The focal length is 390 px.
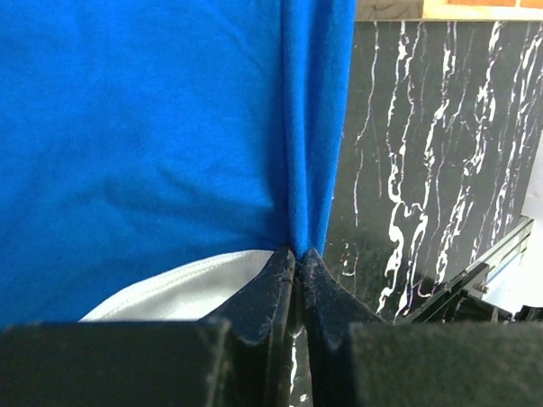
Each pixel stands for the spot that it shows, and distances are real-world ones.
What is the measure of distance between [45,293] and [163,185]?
5.0 cm

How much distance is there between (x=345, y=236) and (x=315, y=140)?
0.366ft

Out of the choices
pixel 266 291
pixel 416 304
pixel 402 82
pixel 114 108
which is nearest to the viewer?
pixel 266 291

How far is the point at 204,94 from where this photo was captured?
0.144 metres

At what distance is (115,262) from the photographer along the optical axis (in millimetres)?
138

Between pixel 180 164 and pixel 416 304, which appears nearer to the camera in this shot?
pixel 180 164

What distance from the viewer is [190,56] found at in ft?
0.450

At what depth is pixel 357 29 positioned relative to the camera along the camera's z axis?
21.3cm

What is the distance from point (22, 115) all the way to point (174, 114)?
0.044 meters

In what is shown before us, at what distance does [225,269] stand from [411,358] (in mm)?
131

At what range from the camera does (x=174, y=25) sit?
0.430ft

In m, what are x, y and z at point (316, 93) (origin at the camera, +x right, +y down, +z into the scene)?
(0.019, -0.047, 0.164)

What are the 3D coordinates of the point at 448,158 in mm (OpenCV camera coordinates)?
(161, -40, 341)

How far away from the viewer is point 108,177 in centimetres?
13.0

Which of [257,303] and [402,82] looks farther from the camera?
[402,82]

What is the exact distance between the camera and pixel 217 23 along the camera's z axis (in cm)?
13.9

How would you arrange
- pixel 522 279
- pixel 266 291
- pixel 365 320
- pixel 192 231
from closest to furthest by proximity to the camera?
pixel 365 320
pixel 266 291
pixel 192 231
pixel 522 279

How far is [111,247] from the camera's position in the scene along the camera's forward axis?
0.136m

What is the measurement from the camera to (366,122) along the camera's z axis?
24.2 centimetres

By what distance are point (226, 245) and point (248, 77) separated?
6.7cm

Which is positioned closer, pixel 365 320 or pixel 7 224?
pixel 365 320

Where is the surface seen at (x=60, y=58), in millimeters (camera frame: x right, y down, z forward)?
(-59, -41, 114)

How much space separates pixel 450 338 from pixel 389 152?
253 mm
